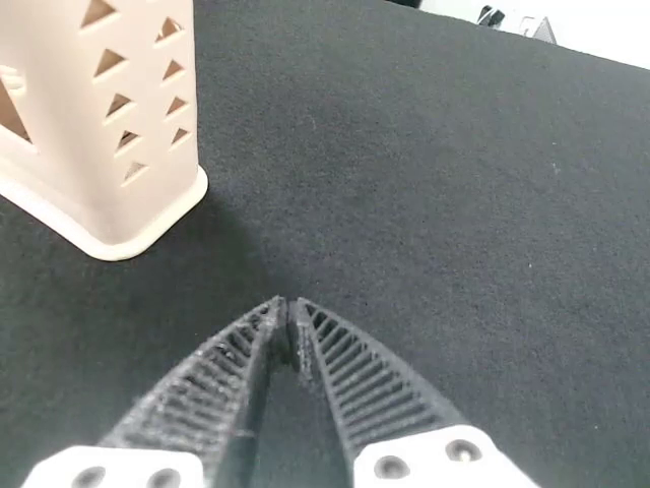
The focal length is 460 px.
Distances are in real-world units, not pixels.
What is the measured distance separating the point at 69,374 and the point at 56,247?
0.060 metres

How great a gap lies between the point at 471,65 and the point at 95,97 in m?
0.276

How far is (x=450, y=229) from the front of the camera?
0.243m

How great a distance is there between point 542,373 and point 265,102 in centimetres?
20.8

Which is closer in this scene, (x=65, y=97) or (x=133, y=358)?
(x=65, y=97)

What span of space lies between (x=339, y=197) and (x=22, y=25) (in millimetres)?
159

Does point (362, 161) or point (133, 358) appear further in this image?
point (362, 161)

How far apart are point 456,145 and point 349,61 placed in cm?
9.7

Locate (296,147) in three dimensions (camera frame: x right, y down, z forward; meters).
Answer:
(-0.013, -0.051, 0.262)

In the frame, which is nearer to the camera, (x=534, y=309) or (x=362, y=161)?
(x=534, y=309)

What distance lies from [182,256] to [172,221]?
0.019 meters

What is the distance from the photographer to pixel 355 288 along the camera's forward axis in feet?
0.703

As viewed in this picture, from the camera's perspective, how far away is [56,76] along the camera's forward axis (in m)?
0.129

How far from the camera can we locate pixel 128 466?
2.98 inches

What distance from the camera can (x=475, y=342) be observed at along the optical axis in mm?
207

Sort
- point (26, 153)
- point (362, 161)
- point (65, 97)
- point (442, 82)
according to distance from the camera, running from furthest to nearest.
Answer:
1. point (442, 82)
2. point (362, 161)
3. point (26, 153)
4. point (65, 97)

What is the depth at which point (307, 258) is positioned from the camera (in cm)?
22.0

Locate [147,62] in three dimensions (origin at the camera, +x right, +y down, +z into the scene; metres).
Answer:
(-0.057, -0.058, 0.153)

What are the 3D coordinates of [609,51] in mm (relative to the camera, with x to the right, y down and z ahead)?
(542, -348, 860)

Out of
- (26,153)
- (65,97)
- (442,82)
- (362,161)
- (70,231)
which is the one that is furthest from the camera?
(442,82)

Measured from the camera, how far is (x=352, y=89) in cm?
30.0

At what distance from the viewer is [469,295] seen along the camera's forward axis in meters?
0.221

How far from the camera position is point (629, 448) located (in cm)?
18.9
